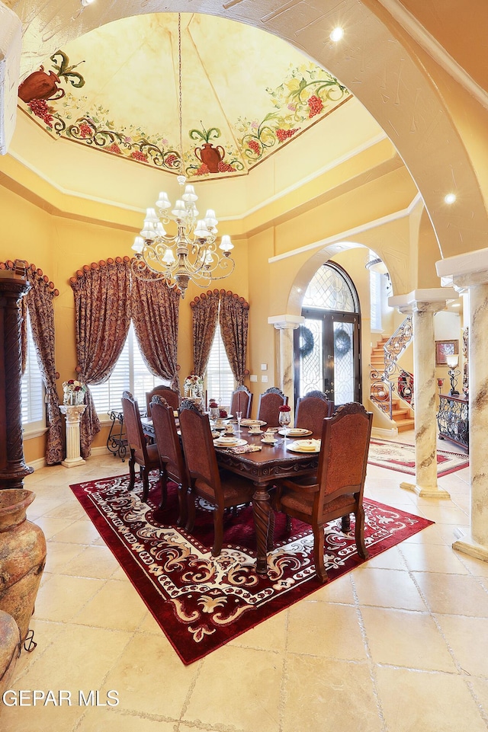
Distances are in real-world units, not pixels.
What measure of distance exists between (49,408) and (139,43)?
4.90 m

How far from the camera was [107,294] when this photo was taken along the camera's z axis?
18.1ft

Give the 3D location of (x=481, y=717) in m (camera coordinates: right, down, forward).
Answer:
(0.96, 1.42, 1.39)

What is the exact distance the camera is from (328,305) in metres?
7.46

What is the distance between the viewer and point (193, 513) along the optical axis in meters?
2.92

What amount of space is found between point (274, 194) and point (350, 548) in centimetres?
508

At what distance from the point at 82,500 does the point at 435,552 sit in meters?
3.39

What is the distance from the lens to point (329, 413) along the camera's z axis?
3459mm

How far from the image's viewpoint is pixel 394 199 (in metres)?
4.13

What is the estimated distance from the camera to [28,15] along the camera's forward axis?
3.79 ft

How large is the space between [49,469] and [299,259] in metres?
4.82

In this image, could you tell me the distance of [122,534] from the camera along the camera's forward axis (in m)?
2.95

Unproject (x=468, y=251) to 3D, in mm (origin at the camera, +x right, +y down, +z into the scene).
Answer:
(1681, -856, 2572)

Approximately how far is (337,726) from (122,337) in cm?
523

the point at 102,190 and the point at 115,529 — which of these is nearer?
the point at 115,529

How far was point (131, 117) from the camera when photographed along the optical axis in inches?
199

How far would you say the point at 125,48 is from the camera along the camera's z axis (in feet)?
13.9

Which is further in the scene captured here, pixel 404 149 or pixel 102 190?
pixel 102 190

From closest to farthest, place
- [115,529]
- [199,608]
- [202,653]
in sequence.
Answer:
[202,653] < [199,608] < [115,529]

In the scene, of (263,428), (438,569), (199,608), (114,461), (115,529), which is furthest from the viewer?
(114,461)

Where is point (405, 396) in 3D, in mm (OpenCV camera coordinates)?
(3569, 675, 7602)

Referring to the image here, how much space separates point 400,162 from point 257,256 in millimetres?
2776

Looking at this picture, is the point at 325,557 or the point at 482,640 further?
the point at 325,557
